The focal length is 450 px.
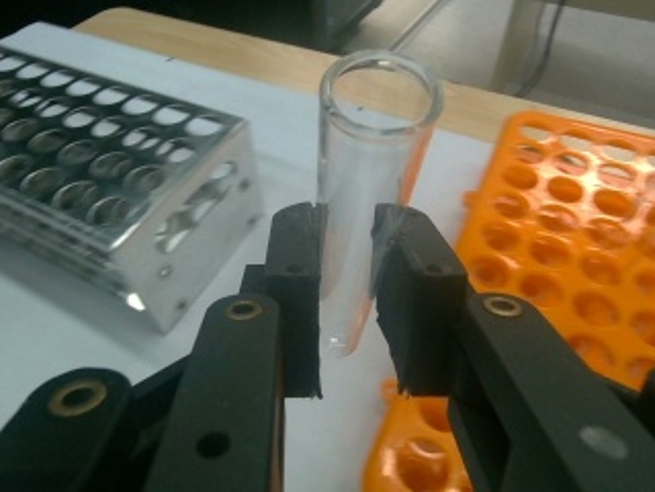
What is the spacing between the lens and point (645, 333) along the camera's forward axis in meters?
0.183

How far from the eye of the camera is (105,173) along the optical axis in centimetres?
21.3

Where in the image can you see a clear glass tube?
[369, 173]

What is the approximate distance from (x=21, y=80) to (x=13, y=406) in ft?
0.639

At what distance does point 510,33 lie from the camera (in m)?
1.414

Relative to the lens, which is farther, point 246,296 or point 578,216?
point 578,216

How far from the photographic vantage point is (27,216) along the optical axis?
0.232 metres

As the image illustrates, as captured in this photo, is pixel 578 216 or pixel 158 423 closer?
pixel 158 423

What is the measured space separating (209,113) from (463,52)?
5.876 ft

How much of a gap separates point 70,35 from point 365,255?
535 millimetres

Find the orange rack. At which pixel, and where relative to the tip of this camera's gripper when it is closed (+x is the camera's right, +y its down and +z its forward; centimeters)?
[586,269], offset (11.1, 0.4, 9.0)

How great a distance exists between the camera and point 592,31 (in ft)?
5.918

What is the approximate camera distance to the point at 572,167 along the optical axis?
9.62 inches

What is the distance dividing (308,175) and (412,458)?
0.689 feet

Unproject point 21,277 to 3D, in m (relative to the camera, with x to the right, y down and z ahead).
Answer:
(-0.189, 0.020, 0.267)

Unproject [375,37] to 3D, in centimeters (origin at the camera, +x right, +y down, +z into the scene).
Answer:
(20.0, -87.0, 186.4)

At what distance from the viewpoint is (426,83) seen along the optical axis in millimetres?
64

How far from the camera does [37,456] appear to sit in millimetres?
47

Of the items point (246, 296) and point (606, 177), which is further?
point (606, 177)
